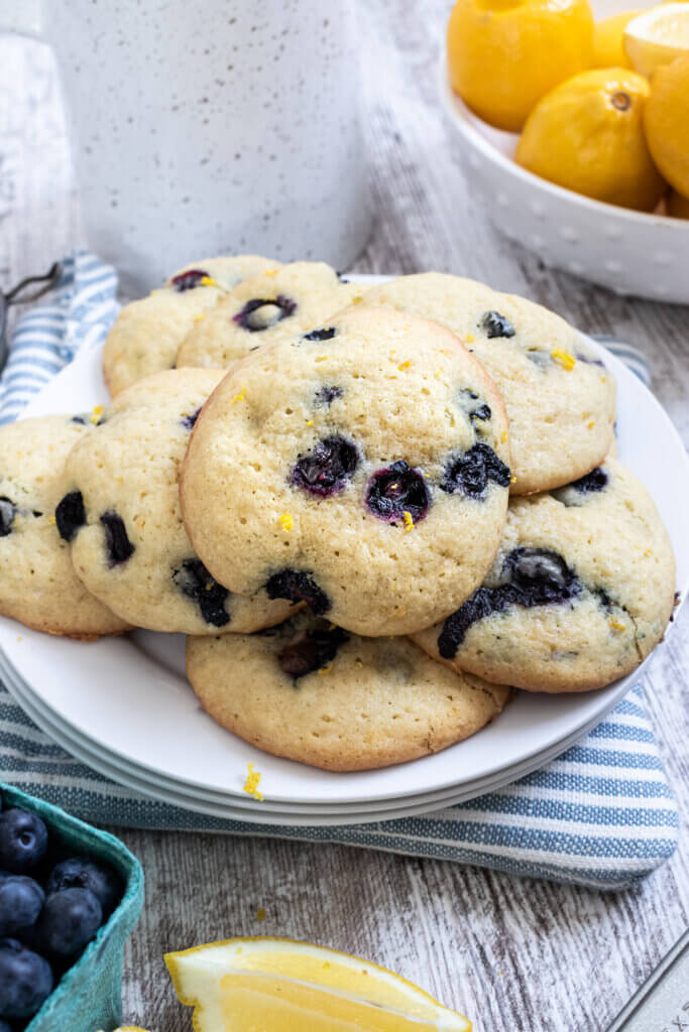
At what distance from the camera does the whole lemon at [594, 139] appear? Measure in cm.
~47.0cm
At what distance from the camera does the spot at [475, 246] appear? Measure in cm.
~57.6cm
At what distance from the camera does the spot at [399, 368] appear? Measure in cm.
~36.4cm
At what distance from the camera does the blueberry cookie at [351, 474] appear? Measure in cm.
~35.6cm
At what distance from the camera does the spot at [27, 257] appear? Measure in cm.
~58.8cm
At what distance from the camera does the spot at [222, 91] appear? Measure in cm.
~47.8cm
